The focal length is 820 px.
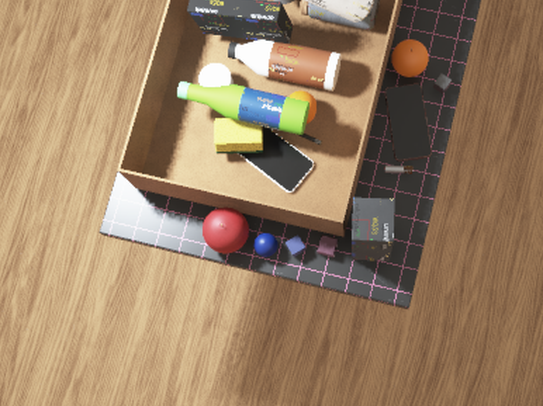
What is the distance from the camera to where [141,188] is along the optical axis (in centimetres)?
153.7

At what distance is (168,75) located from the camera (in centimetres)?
157.5

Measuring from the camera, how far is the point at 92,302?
7.222 ft

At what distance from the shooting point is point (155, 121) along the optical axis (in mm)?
1561

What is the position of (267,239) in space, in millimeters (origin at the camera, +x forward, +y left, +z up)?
(1454, 6, -65)

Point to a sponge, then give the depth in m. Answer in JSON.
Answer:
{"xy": [238, 136], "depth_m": 1.486}

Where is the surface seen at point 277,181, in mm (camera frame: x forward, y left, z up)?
(1508, -12, 39)

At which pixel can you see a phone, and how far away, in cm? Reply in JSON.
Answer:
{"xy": [280, 162], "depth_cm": 151.7}

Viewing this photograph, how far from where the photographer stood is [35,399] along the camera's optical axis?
84.85 inches

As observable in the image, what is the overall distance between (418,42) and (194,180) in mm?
482

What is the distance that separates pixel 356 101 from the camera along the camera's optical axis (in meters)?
1.538

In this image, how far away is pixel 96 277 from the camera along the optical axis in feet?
7.272

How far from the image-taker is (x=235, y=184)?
5.000ft

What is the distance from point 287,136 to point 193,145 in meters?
0.177

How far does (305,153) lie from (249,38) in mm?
235

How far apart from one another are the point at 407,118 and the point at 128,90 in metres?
1.057
